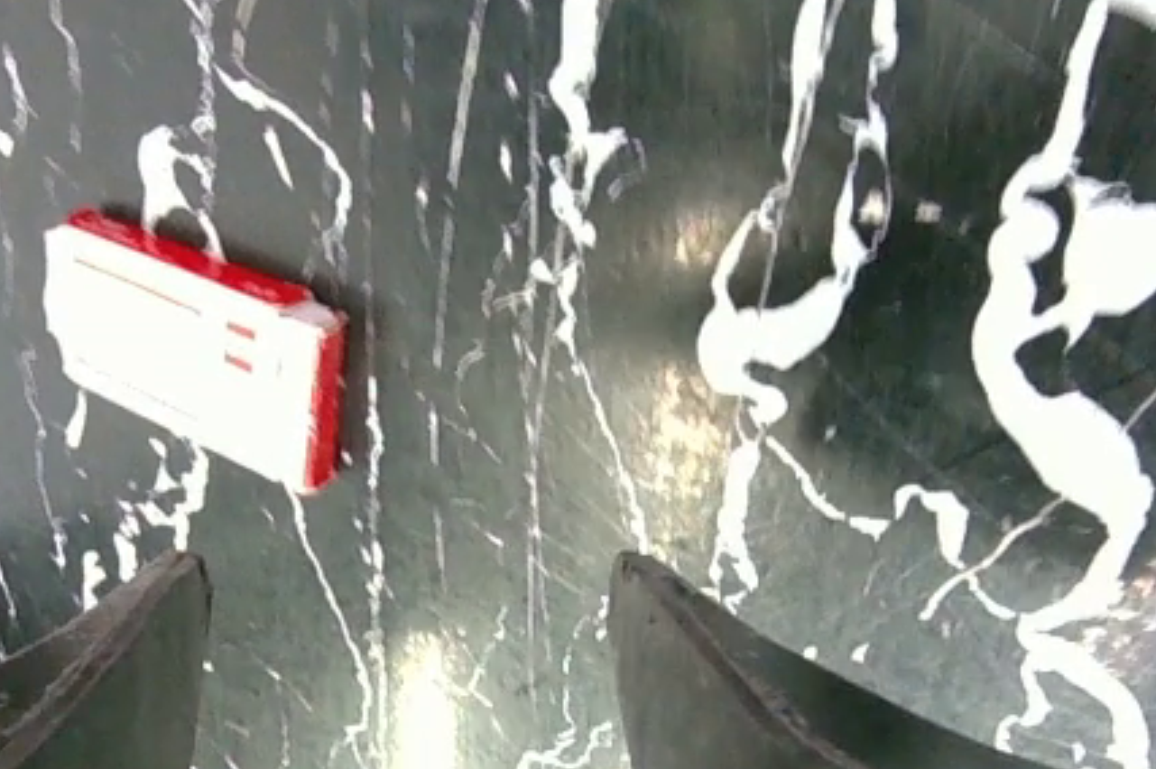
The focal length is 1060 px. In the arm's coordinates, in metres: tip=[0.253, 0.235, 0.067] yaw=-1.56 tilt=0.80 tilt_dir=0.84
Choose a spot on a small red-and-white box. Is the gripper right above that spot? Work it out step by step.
Small red-and-white box: pixel (201, 342)
Going straight down, the gripper lands at: (595, 469)
Gap right in the picture ≈ -0.086 m
Gap up in the picture ≈ 0.013 m
Picture right, in the arm's axes = (cos(yaw), sin(yaw)) = (cos(-1.56), sin(-1.56)) = (0.011, -1.000)
Picture up, in the arm's axes = (-sin(yaw), cos(yaw)) = (1.000, 0.011)
Move = gap right * picture right + gap up * picture up = -0.086 * (0.011, -1.000) + 0.013 * (1.000, 0.011) = (0.012, 0.086) m
Goal = tip + move = (0.253, 0.235) + (0.012, 0.086) = (0.265, 0.321) m
Length of the move = sqrt(0.012^2 + 0.086^2) = 0.087 m
Lined up (within 0.02 m)? 0.087 >= 0.02, so no
